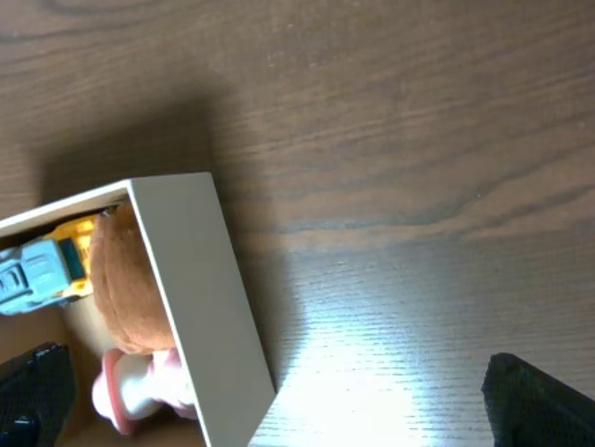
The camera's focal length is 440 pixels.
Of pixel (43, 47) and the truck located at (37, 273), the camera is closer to the truck located at (37, 273).
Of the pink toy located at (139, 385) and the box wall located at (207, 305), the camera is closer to the box wall.
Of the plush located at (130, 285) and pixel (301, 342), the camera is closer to the plush located at (130, 285).
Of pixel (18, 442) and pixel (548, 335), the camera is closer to pixel (18, 442).
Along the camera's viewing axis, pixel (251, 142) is 32.4 cm out.
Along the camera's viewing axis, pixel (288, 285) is 33.1 cm out.
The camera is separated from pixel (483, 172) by 28.7 cm.
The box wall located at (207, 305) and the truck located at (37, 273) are 13.3 cm apart.
